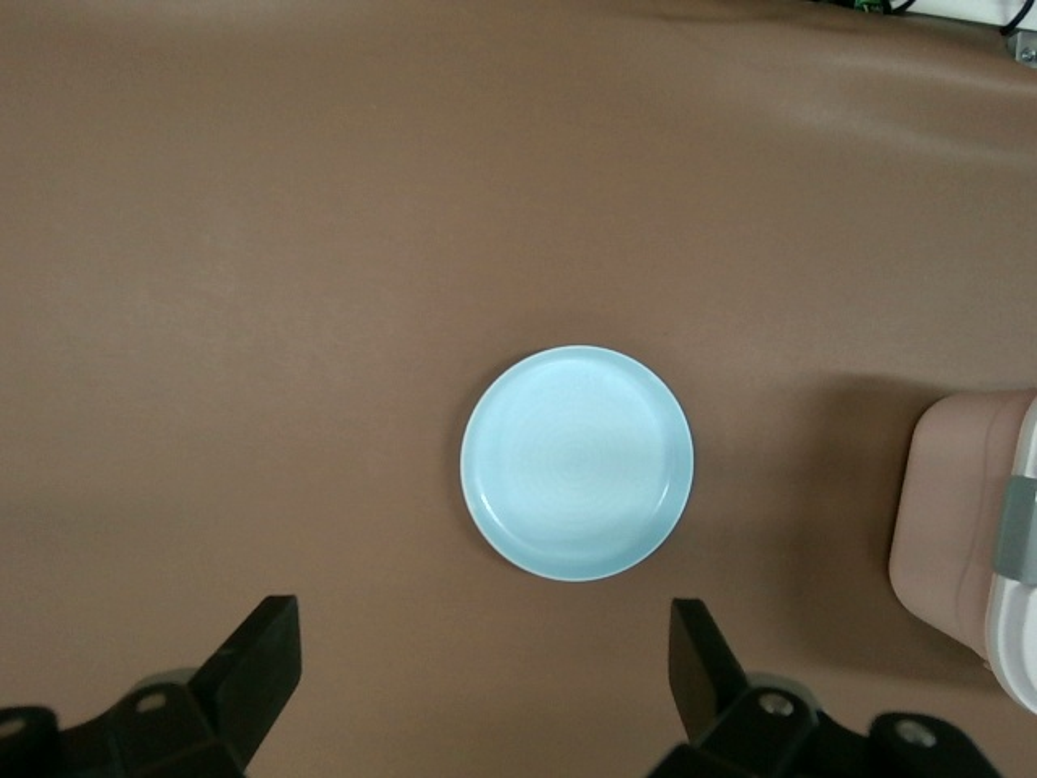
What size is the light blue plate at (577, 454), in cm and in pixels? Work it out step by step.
Physical span: about 18.5 cm
Edge pixels: (525, 567), (629, 358)
Span in pixels = sqrt((629 - 525)^2 + (567 - 358)^2) = 233 px
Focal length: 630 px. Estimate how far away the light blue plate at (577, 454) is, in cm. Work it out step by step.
Depth = focal length * physical span / span in pixels = 630 * 18.5 / 233 = 50.0 cm
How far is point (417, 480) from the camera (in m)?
0.500
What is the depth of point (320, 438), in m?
0.491
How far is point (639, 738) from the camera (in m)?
0.522
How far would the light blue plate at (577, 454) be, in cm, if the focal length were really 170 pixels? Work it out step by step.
Depth = focal length * physical span / span in pixels = 170 * 18.5 / 233 = 13.5 cm
